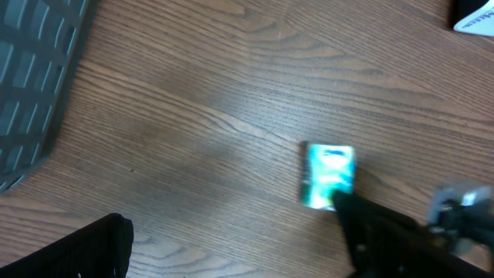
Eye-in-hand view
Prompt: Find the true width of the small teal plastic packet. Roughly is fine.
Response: Around 6 cm.

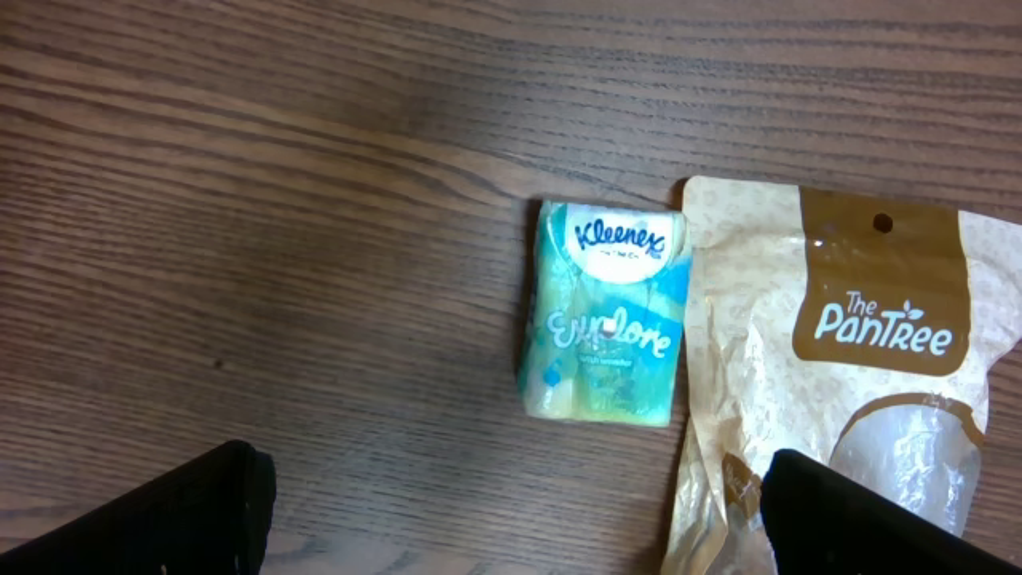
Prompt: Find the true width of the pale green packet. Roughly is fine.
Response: Around 5 cm.

